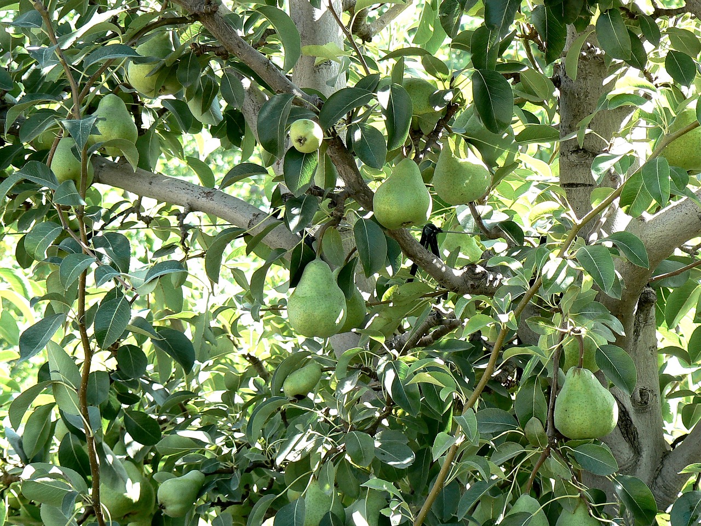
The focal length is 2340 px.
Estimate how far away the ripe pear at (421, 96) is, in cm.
270.7
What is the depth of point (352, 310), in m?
2.79
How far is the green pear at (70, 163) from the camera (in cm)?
279.0
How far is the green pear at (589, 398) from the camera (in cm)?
258.2
